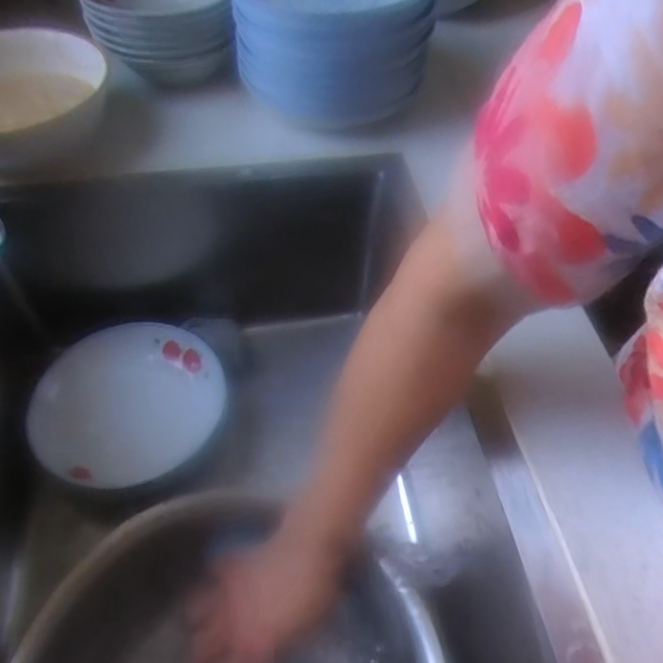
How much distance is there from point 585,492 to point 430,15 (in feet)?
1.32

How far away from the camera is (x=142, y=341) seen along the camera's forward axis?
57.1 centimetres

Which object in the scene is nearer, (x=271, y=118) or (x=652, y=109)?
(x=652, y=109)

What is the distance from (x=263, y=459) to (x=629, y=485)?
1.137 feet

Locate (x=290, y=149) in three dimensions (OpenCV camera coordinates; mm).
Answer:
(-40, -177, 559)

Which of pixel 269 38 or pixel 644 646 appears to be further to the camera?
pixel 269 38

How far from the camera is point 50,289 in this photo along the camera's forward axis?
56.4 cm

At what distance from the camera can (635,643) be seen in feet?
0.93

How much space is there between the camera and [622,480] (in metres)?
0.34

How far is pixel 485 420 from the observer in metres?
0.37

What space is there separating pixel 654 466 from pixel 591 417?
4.6 cm

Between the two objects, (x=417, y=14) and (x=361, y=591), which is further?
(x=417, y=14)

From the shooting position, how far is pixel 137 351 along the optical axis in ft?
1.86

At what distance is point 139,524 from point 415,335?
0.26 metres

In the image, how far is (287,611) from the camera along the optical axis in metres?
0.38

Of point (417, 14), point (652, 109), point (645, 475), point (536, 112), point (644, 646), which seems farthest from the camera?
point (417, 14)

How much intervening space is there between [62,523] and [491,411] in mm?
392

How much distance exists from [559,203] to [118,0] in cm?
56.0

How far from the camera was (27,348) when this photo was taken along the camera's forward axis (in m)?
0.59

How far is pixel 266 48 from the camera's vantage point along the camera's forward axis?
0.49 m

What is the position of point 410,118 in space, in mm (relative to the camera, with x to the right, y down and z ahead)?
(81, -218, 590)

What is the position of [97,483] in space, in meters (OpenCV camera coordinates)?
(-0.202, 0.131, 0.496)

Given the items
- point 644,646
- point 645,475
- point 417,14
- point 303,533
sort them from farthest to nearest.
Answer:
point 417,14 > point 303,533 > point 645,475 > point 644,646
